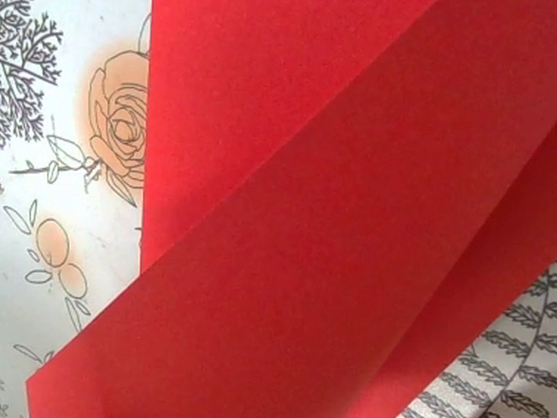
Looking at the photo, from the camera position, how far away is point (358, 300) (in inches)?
2.91

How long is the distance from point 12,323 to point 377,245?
0.12 metres

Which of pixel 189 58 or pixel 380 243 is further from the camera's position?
pixel 189 58

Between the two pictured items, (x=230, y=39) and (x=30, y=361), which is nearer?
(x=230, y=39)

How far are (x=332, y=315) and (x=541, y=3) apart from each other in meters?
0.04

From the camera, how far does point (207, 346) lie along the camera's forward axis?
0.269 ft

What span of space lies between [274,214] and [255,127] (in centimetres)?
2.2

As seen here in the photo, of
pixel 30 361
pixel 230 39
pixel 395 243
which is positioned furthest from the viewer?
pixel 30 361

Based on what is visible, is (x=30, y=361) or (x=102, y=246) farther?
(x=30, y=361)

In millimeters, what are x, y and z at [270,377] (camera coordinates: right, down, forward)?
(-1, 24, 81)

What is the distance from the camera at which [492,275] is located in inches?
3.05

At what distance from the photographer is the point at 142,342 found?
0.09 meters

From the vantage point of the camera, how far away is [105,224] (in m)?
0.12

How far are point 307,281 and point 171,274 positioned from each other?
1.9 centimetres

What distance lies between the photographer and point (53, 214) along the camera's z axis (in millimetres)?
133

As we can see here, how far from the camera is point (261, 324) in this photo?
7.9 cm

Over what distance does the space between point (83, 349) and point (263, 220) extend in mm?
37

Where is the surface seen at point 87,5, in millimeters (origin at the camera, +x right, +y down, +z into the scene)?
(-36, -38, 112)

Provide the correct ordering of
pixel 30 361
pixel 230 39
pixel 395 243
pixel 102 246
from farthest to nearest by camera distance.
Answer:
pixel 30 361 → pixel 102 246 → pixel 230 39 → pixel 395 243

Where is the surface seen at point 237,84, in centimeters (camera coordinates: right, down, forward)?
(-0.6, -1.9, 9.2)

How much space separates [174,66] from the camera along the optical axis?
9.9 centimetres

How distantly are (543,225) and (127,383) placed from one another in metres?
0.06

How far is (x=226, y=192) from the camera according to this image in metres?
0.10
